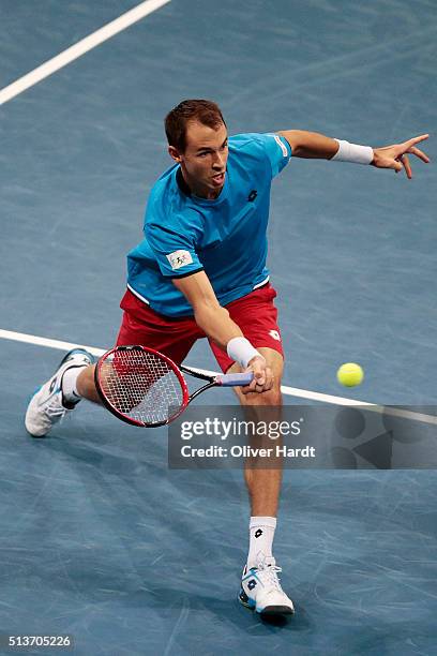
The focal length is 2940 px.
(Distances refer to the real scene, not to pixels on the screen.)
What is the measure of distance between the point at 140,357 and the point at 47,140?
6.72m

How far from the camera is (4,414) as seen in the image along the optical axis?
1570 centimetres

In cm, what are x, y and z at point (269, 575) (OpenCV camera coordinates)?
(22, 108, 1282)

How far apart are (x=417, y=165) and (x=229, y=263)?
6.85 metres

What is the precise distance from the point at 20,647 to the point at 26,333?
17.1 feet

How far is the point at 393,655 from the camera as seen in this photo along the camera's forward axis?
12.2m

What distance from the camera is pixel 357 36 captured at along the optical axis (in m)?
23.2

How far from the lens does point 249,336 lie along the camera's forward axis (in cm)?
1398

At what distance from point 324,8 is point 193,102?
11121 millimetres

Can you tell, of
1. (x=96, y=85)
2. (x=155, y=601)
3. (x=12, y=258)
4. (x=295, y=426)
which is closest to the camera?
(x=155, y=601)

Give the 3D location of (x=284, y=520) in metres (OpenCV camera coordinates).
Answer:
(0.32, 0.93, 14.17)

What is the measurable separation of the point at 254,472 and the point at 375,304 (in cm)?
476

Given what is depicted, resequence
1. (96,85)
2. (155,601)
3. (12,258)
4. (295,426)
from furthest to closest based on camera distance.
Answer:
(96,85), (12,258), (295,426), (155,601)

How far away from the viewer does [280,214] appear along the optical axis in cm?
1955

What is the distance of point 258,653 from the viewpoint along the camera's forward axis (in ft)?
40.1

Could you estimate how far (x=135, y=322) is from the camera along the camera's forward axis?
48.3 feet

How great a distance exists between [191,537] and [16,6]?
10646mm

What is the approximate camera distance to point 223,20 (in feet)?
77.4

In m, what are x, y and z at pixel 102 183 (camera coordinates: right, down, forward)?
(-0.79, -0.98, 20.00)

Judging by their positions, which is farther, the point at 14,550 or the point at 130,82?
the point at 130,82

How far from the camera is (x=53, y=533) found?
13.7 m

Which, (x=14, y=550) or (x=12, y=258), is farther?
(x=12, y=258)
